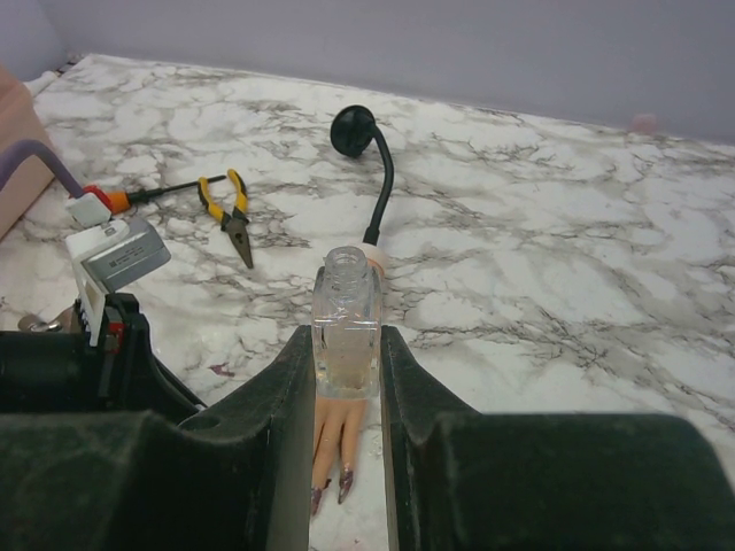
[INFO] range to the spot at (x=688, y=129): 25.0 inches
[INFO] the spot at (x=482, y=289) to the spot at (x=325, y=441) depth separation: 4.6 inches
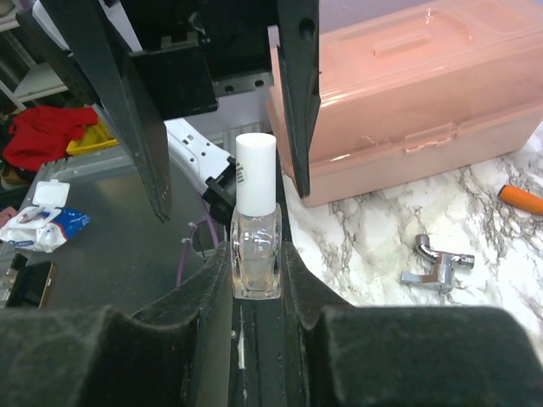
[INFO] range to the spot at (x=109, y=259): 24.5 inches
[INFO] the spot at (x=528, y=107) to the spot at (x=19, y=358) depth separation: 17.6 inches
